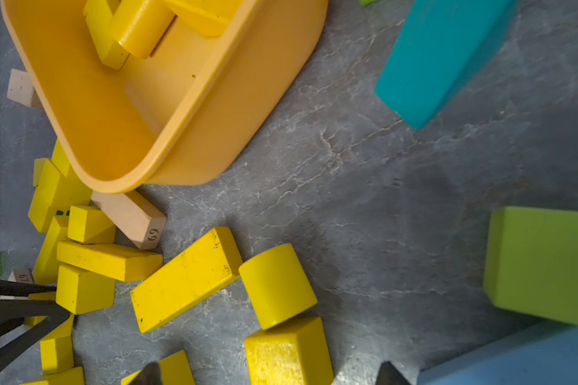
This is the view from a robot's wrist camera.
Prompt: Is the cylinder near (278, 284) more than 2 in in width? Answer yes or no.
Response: No.

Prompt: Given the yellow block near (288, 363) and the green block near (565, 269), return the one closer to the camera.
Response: green block

